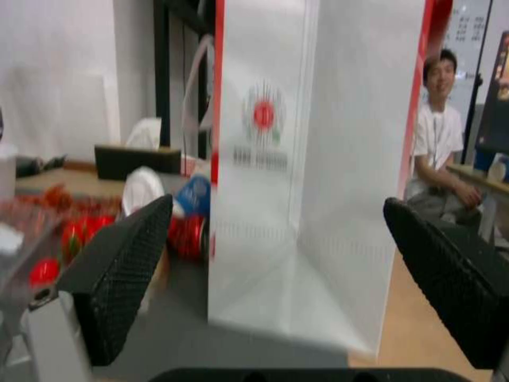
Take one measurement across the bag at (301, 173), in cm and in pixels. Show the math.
Actual span ≈ 18.2 cm
Opposite edges: (212, 171), (405, 177)
Span in the image = √((405 − 212)² + (177 − 171)²) = 193 px
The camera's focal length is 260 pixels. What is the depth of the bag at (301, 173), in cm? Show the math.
Depth = focal length × actual span / span in the image = 260 × 18.2 / 193 = 24.5 cm
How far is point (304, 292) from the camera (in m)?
0.27
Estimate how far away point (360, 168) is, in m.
0.24
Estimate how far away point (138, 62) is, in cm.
88.3
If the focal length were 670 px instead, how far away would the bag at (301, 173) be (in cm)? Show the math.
Depth = focal length × actual span / span in the image = 670 × 18.2 / 193 = 63.2 cm
